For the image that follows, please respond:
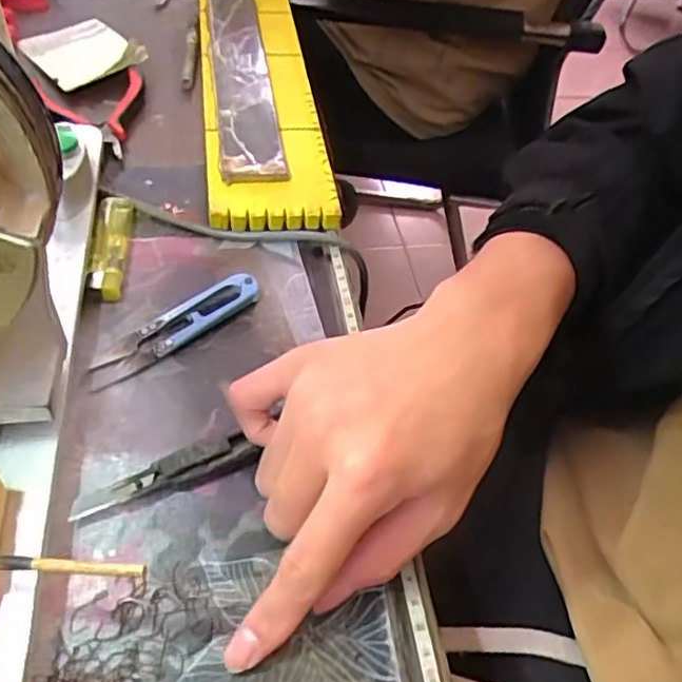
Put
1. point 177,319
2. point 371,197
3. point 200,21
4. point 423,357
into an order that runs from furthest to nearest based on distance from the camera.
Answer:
1. point 371,197
2. point 200,21
3. point 177,319
4. point 423,357

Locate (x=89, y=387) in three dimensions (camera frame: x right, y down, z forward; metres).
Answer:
(-0.122, 0.022, 0.322)

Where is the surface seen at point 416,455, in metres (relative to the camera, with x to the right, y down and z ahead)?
(0.028, 0.042, 0.245)

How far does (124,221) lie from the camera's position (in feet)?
1.299

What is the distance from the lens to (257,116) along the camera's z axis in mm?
459

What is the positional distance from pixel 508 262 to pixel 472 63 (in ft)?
1.803

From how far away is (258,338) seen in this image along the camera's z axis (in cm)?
35.5

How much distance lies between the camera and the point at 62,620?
0.837 feet

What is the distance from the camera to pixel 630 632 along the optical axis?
0.339 m

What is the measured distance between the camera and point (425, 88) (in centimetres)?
79.2

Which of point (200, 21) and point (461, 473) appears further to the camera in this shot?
point (200, 21)

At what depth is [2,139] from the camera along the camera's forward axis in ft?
0.615

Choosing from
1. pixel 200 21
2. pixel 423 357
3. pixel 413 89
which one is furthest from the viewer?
pixel 413 89

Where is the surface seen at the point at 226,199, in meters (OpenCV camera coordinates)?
(-0.070, -0.086, 0.402)

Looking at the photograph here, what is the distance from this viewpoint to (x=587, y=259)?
1.098 feet

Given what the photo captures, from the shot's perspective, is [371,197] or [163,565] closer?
[163,565]

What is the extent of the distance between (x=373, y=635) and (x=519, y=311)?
0.144 meters

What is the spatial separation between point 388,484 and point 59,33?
0.453 metres

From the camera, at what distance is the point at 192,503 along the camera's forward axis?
291mm

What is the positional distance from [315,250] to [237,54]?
200mm

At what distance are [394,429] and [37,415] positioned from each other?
14.4 centimetres

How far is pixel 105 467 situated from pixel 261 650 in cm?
10.7

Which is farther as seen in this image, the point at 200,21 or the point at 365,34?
the point at 365,34
